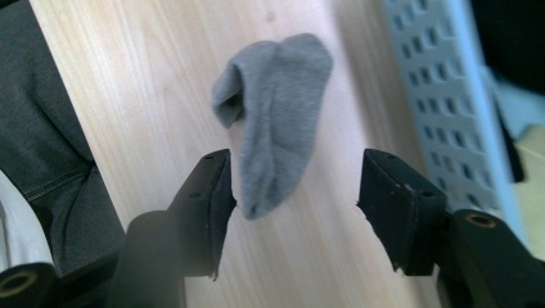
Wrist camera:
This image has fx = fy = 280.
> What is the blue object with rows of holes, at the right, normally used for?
Holding or storing things
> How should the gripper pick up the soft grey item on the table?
Pinch the fabric and lift
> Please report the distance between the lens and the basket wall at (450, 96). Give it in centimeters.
11.4 cm.
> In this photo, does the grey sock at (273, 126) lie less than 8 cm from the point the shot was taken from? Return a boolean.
False
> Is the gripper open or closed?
The gripper is open, with a gap between its two black fingers.
